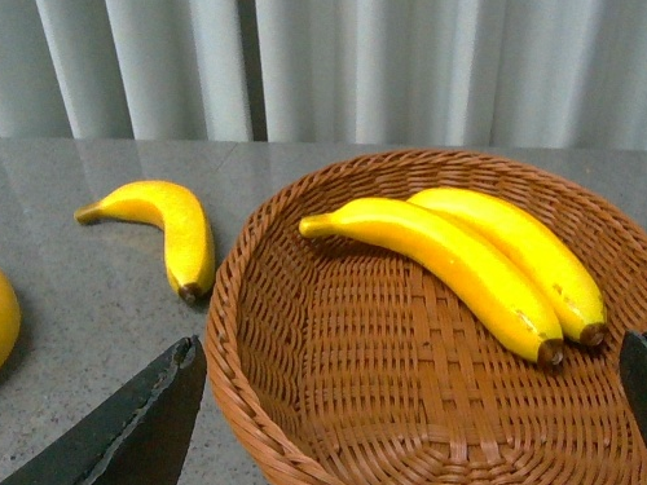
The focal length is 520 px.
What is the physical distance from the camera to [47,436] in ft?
0.914

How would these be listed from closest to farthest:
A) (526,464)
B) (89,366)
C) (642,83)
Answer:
(526,464) < (89,366) < (642,83)

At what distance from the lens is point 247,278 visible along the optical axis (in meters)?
0.294

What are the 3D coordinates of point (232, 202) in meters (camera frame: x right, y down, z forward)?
(-0.088, -0.039, 0.508)

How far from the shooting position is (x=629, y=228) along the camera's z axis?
319 millimetres

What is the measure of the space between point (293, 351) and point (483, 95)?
17.80 inches

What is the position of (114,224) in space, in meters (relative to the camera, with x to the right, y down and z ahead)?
(-0.186, -0.017, 0.471)

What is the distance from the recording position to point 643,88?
23.54 inches

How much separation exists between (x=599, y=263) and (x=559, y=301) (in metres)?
0.058

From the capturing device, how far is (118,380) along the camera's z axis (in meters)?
0.311

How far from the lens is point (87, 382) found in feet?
1.020

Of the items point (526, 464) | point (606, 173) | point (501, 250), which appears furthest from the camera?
point (606, 173)

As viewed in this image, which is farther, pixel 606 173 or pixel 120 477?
pixel 606 173

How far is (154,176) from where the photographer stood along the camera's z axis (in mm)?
565

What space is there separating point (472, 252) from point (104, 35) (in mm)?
546

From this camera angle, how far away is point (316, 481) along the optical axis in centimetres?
17.4

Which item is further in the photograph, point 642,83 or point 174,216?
point 642,83

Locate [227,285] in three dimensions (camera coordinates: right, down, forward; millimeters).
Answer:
(-51, 23, 279)

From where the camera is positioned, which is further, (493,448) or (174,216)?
(174,216)

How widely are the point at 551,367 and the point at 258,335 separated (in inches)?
6.62

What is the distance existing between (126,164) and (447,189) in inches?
14.81

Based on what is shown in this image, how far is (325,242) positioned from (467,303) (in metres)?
0.117

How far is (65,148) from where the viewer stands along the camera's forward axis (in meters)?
0.648
